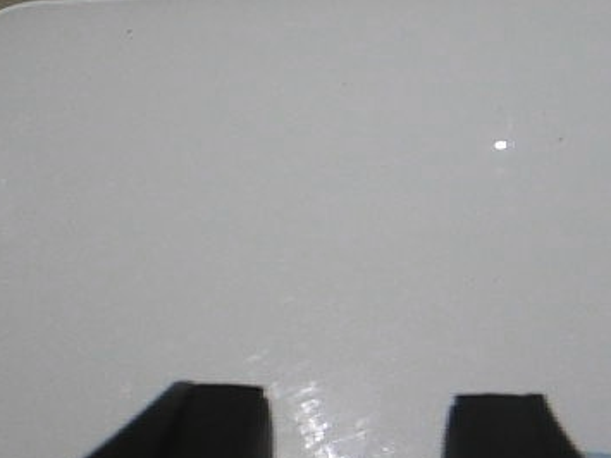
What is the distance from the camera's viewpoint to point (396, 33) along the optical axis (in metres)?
0.694

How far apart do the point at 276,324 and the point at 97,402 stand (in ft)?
0.333

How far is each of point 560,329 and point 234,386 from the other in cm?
36.0

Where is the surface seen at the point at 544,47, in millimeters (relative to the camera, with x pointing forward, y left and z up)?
(654, -187, 142)

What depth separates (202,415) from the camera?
0.109m

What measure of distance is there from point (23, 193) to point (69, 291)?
4.34 inches

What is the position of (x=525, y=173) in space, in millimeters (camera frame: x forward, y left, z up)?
(545, -144, 37)

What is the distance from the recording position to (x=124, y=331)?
18.94 inches

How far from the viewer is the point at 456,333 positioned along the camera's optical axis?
1.481ft

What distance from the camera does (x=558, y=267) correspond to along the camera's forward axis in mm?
478

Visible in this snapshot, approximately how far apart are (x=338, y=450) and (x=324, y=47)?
381mm

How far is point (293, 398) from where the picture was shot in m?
0.431

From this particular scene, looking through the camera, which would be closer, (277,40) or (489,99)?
(489,99)

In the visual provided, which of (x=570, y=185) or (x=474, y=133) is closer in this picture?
(x=570, y=185)

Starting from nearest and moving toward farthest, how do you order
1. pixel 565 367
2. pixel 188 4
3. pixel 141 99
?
pixel 565 367 < pixel 141 99 < pixel 188 4

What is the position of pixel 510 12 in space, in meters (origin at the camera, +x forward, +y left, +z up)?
(0.698, -0.170, 0.179)

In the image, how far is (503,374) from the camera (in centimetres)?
42.7

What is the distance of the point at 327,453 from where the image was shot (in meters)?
0.404

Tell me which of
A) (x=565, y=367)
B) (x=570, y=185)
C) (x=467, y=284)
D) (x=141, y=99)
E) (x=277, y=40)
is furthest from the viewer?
(x=277, y=40)

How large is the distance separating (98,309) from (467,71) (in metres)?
0.327

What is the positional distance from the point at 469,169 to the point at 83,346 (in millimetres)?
264

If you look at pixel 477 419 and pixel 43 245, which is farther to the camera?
pixel 43 245

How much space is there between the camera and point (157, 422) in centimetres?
10.5
